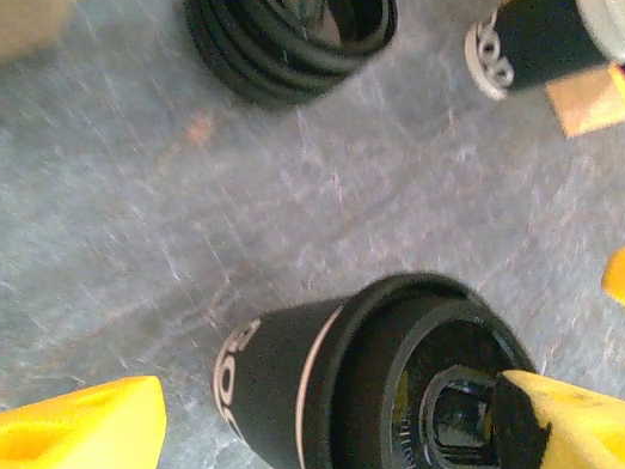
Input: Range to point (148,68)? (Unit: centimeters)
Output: Approx. 22.4 cm.
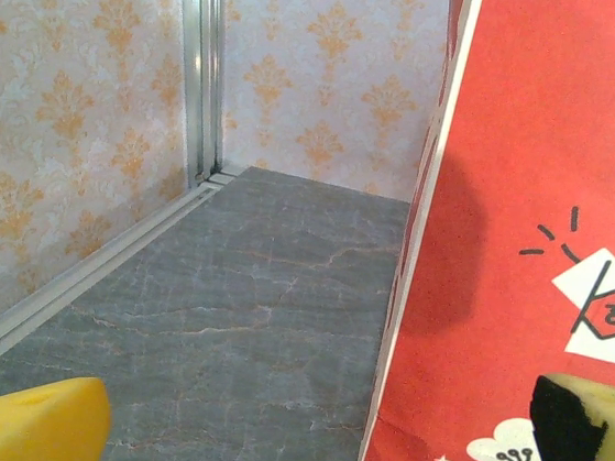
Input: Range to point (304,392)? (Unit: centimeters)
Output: Approx. 24.5 cm.
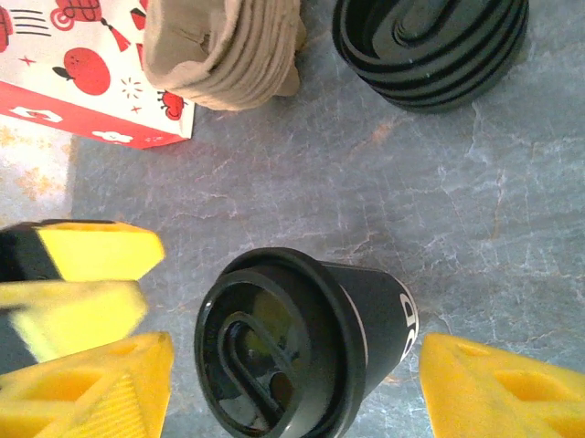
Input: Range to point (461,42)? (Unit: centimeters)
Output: Approx. 15.5 cm.
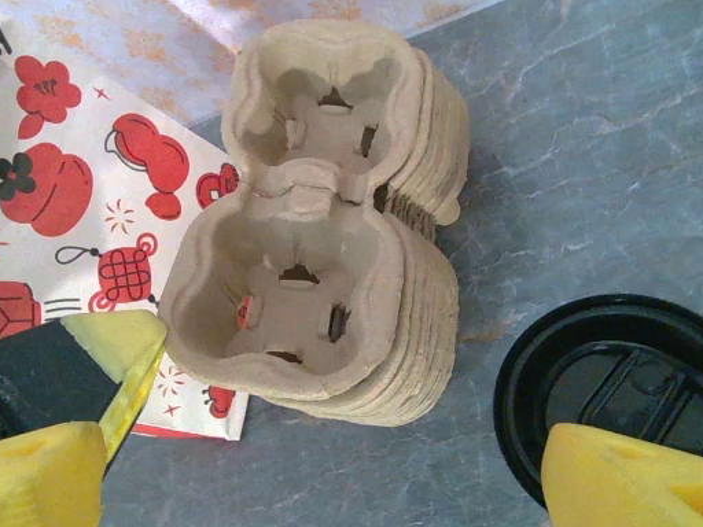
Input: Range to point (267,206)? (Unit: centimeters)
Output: Approx. 28.4 cm.
